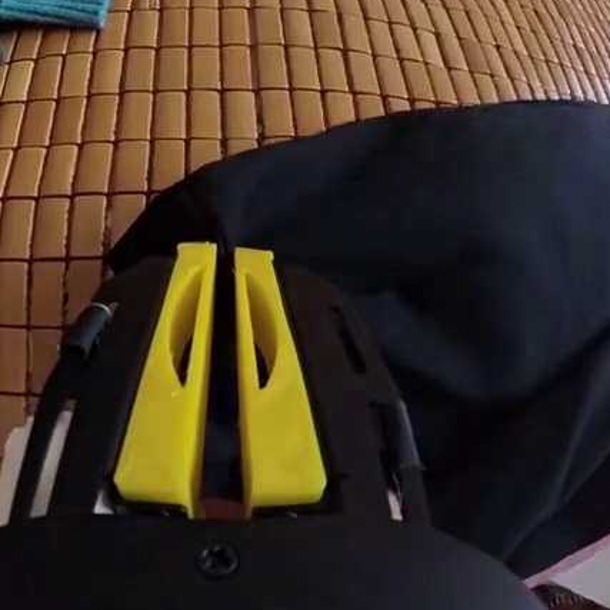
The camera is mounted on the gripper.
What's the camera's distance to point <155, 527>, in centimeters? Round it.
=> Somewhere near 5 centimeters.
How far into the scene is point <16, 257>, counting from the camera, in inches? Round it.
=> About 9 inches from the camera.
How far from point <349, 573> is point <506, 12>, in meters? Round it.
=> 0.58 meters
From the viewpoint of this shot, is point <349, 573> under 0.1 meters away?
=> yes
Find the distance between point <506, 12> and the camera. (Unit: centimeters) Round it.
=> The depth is 39 centimeters.
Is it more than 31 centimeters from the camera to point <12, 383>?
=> no
